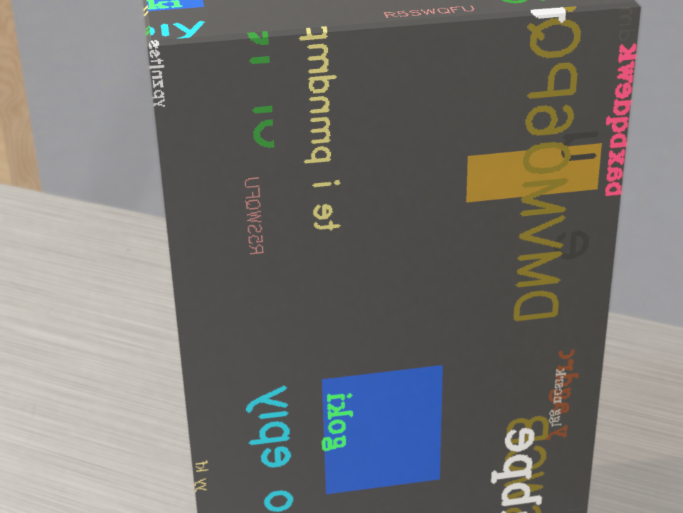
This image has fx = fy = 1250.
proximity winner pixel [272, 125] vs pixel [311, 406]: pixel [272, 125]
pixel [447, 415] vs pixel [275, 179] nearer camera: pixel [275, 179]
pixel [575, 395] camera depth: 277 millimetres
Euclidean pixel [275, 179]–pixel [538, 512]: 111 millimetres
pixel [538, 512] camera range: 293 millimetres
